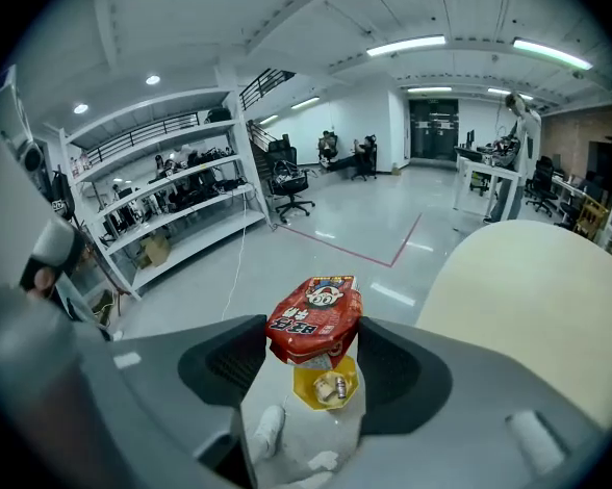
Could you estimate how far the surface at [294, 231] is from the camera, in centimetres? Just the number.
196.3
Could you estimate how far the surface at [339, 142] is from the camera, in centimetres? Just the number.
442.9
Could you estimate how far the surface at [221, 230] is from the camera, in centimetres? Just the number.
203.0
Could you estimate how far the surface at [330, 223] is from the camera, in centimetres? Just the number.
198.3
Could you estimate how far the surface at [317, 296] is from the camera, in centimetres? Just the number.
11.2
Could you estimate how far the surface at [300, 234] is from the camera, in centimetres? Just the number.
186.6
